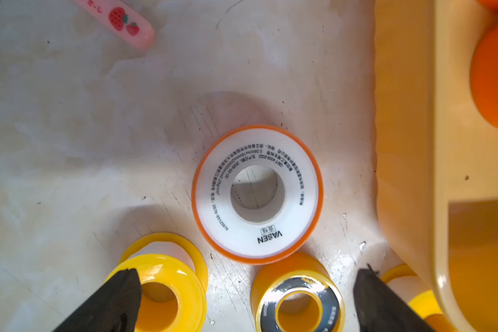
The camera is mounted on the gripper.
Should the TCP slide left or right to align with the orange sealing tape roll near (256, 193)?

right

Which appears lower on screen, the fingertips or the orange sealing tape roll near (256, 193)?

the fingertips

